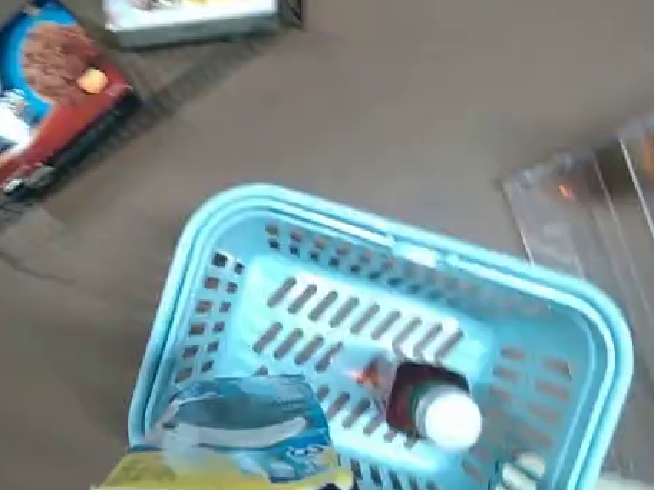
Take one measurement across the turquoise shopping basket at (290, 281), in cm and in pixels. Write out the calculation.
True size ≈ 32.0 cm
Edges: (158, 310), (601, 461)
Size in pixels = sqrt((601 - 158)^2 + (461 - 310)^2) = 468 px
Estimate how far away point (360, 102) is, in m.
0.549
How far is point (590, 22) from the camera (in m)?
0.533
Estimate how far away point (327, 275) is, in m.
0.554
